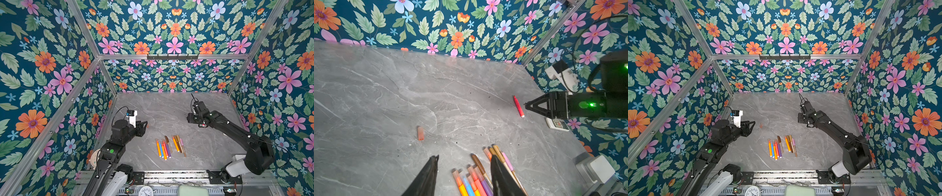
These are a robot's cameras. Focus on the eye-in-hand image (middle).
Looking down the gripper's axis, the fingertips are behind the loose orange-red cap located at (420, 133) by 18.9 cm.
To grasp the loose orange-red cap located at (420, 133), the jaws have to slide left.
